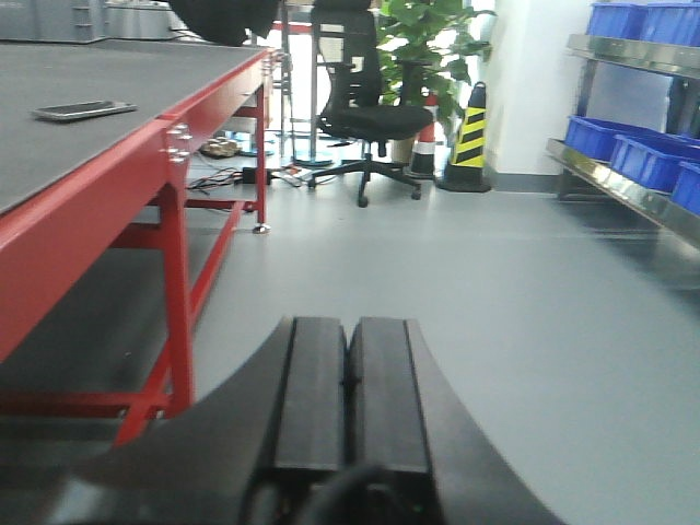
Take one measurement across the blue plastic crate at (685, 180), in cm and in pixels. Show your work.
Physical size ~ 17.5 cm
Edges: (685, 162), (685, 207)
Apparent size = 207 - 162 = 45 px
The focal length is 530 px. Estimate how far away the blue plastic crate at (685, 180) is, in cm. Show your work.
Depth = focal length * physical size / apparent size = 530 * 17.5 / 45 = 206.1 cm
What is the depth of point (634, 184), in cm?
226.1
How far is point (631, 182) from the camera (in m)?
2.286
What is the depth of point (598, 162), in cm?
257.7
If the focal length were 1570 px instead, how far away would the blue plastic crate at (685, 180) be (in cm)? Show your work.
Depth = focal length * physical size / apparent size = 1570 * 17.5 / 45 = 610.6 cm
